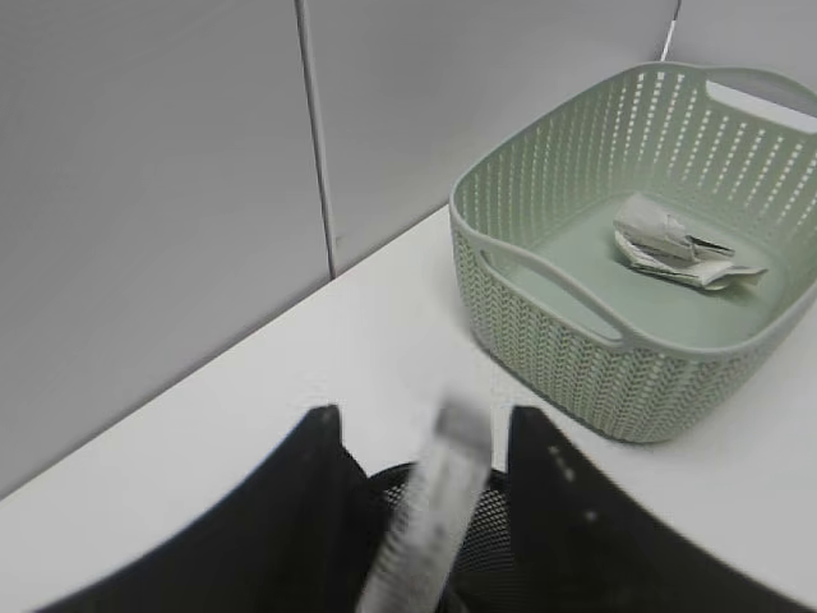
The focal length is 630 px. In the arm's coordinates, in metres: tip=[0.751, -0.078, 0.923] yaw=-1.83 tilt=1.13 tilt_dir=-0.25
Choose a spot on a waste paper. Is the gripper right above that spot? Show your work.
Waste paper: at (675, 243)
Spot straight below the gripper: below the image
Gap right in the image ≈ 0.143 m
Gap up in the image ≈ 0.205 m
Image right, in the arm's axes = (cos(yaw), sin(yaw)) = (cos(-1.83), sin(-1.83)) = (-0.256, -0.967)
Image up, in the arm's axes = (-sin(yaw), cos(yaw)) = (0.967, -0.256)
Move = gap right × image right + gap up × image up = 0.143 × (-0.256, -0.967) + 0.205 × (0.967, -0.256) = (0.162, -0.191) m
New position = tip + move = (0.751, -0.078) + (0.162, -0.191) = (0.913, -0.269) m
Distance to move = √(0.162² + (-0.191)²) = 0.250 m
Lined up (within 0.02 m)? 0.250 ≥ 0.02, so no
